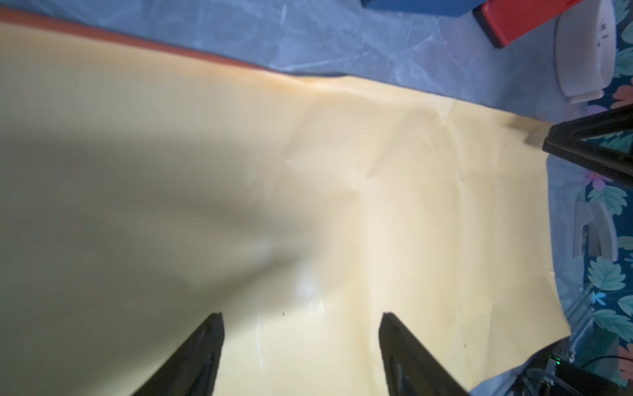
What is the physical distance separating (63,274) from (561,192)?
1.954ft

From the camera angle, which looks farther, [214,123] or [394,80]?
[394,80]

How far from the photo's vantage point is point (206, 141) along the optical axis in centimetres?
10.7

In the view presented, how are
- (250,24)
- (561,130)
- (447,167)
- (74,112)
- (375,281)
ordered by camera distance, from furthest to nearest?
(561,130) > (447,167) > (375,281) > (250,24) > (74,112)

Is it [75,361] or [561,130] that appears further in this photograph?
[561,130]

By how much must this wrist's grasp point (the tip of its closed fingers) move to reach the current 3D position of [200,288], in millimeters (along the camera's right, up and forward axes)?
(-50, 10, 14)

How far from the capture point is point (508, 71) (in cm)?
26.0

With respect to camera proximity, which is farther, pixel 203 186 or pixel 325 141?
pixel 325 141

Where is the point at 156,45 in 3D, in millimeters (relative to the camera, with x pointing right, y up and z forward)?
(-65, 62, 96)

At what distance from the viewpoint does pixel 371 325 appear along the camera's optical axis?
16.4cm

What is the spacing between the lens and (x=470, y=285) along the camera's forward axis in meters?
0.232

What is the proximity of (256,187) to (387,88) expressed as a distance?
0.119m

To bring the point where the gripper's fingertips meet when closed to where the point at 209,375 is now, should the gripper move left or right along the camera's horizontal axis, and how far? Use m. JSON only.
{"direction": "left", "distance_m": 0.035}

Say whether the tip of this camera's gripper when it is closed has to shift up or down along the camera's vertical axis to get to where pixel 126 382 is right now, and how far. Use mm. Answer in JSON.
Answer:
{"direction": "down", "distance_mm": 23}

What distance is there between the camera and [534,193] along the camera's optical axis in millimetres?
310

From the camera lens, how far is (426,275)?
193 millimetres

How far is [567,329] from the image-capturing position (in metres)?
0.357

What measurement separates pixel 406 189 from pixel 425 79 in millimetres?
89

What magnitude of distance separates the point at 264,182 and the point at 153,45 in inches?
2.90

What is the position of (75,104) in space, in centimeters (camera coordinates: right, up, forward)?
(-8.8, 3.4, 8.5)

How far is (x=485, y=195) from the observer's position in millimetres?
240

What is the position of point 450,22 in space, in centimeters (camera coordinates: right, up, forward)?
(13.2, 14.9, 20.1)

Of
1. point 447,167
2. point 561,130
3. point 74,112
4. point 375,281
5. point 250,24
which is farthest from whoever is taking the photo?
point 561,130

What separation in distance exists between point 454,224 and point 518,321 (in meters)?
0.208

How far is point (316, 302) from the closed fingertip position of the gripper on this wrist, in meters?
0.048

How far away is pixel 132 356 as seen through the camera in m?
0.096

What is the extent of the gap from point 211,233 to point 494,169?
0.968 feet
